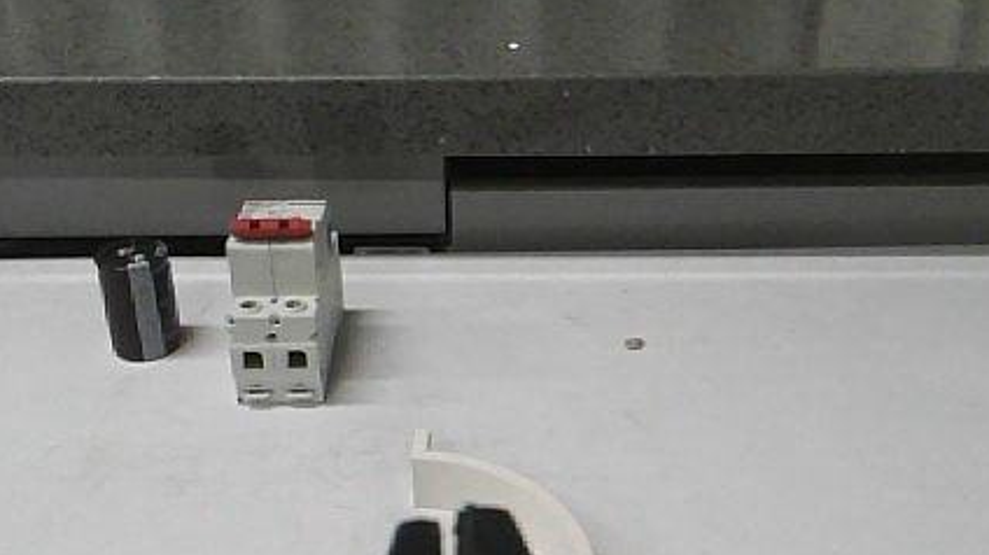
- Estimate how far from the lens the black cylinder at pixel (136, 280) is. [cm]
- about 47.9 cm
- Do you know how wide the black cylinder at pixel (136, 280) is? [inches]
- about 1.1 in
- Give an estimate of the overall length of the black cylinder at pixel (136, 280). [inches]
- about 2.1 in
